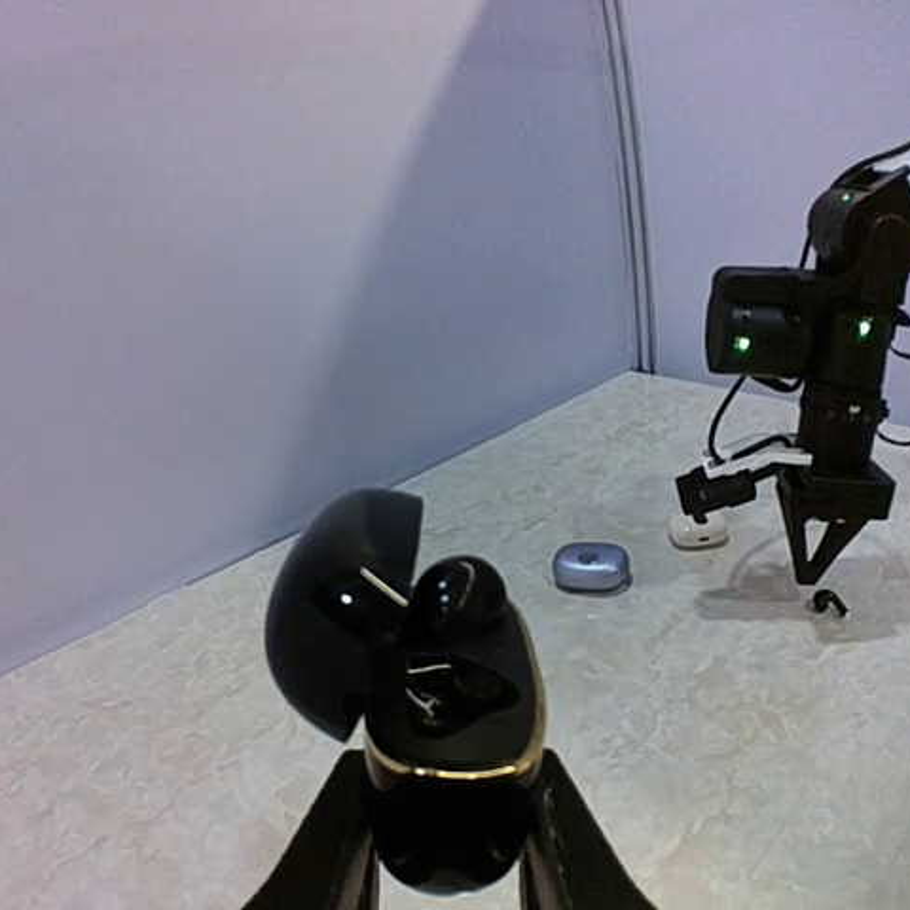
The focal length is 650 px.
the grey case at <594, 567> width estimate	0.042 meters
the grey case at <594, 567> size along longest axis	0.063 meters
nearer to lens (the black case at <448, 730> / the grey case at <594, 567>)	the black case
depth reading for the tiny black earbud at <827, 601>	0.426 meters
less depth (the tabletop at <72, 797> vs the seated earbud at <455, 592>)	the seated earbud
